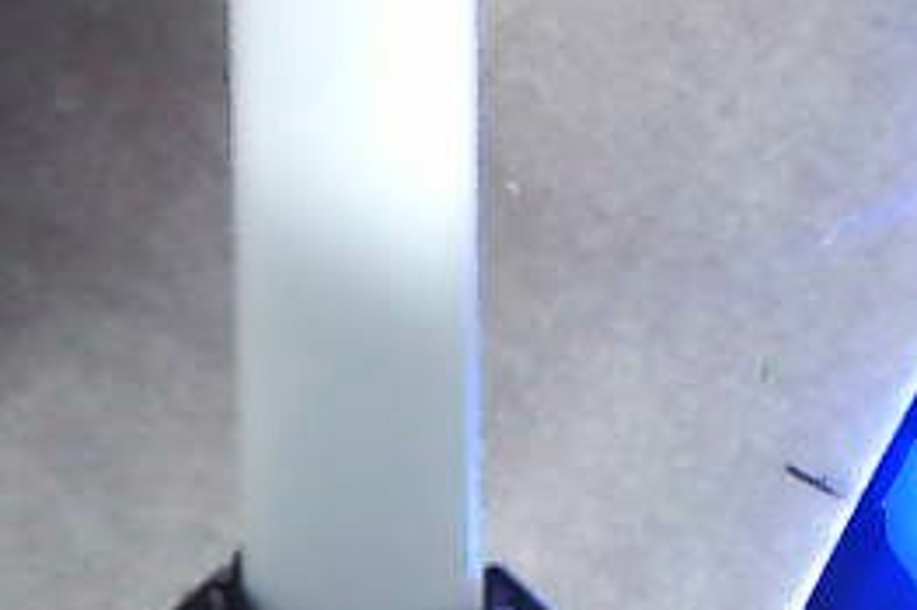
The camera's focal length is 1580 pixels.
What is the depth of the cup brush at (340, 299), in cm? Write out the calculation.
Real size ~ 1.7 cm
Opposite edges: (234, 300), (475, 298)
Size in pixels = sqrt((475 - 234)**2 + (300 - 298)**2) = 241 px
Distance from the camera = focal length * real size / size in pixels = 1580 * 1.7 / 241 = 11.1 cm
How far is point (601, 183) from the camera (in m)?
0.239
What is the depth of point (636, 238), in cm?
24.0
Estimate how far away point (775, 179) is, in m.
0.238
